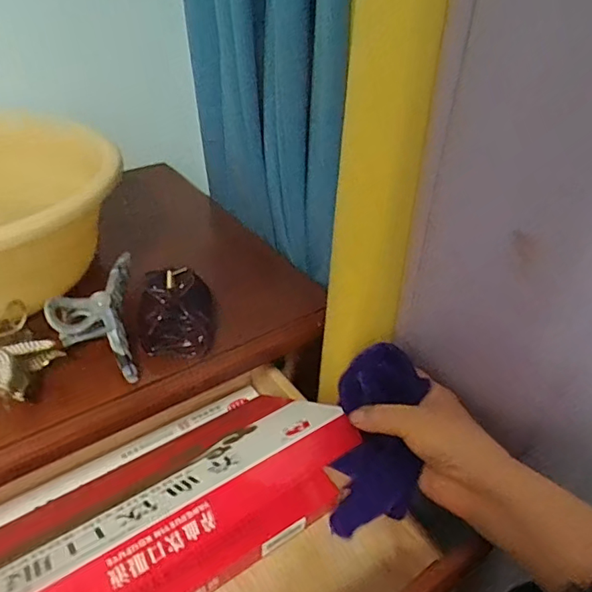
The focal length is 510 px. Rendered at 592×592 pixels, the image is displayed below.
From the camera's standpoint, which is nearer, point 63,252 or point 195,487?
point 195,487

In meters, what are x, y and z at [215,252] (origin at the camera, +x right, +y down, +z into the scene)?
(-0.097, -0.053, 0.614)

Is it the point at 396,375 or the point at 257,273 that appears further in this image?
the point at 257,273

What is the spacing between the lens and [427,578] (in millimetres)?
396

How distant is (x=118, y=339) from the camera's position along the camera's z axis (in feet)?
1.31

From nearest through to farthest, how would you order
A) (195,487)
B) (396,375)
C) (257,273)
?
(195,487)
(396,375)
(257,273)

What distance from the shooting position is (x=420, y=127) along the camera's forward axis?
1.043 feet

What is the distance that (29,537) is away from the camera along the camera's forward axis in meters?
0.44

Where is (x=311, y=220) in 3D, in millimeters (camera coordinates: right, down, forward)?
(16, -75, 507)

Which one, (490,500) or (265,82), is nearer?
(490,500)

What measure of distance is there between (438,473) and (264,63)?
37.5cm

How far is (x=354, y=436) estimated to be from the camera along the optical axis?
1.313 feet

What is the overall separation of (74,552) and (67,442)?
161 millimetres

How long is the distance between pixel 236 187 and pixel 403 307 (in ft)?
0.93

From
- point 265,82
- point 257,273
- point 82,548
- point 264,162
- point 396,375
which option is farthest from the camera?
point 257,273

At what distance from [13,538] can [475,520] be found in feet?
1.25

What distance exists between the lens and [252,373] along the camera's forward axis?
582mm

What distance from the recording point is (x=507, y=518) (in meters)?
0.33

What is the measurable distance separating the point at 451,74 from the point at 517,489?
31.6 cm

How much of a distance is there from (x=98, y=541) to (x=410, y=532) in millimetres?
236

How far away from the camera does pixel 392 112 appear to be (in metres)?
0.31

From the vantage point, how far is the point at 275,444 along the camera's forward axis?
38.6 centimetres

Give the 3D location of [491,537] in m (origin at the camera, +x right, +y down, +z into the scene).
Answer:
(0.129, 0.160, 0.337)
